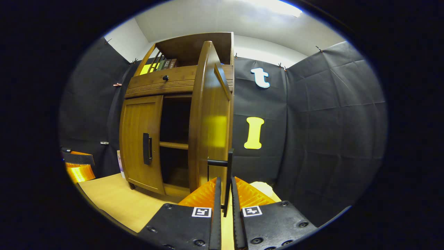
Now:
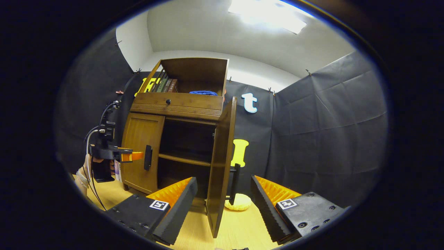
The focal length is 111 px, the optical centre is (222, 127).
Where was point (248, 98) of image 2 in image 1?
[258, 72]
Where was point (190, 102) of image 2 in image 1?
[192, 74]
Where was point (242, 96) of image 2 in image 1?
[252, 70]
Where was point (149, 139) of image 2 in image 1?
[147, 126]
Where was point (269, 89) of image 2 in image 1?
[279, 64]
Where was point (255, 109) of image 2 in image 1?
[267, 84]
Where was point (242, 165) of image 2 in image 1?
[258, 147]
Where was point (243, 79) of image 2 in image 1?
[250, 55]
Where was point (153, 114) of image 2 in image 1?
[150, 96]
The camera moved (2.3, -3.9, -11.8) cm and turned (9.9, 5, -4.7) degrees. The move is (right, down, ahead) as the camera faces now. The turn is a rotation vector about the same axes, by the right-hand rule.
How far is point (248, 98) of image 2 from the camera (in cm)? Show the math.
Same point in image 1: (258, 72)
Lens distortion: too large to triangulate
Depth ≈ 123.5 cm
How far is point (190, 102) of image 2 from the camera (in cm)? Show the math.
Same point in image 1: (192, 74)
Lens distortion: too large to triangulate
Depth ≈ 54.9 cm
